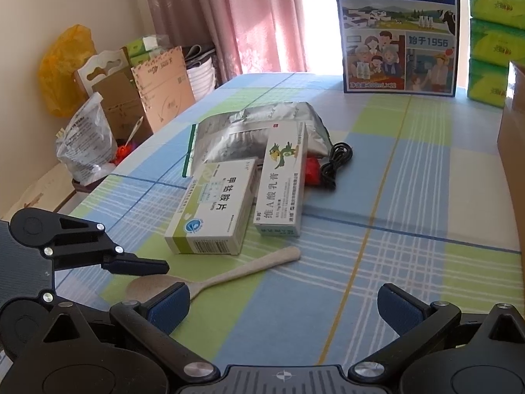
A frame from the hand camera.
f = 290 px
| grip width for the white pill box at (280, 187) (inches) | 1.7 |
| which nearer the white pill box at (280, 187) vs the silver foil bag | white pill box |
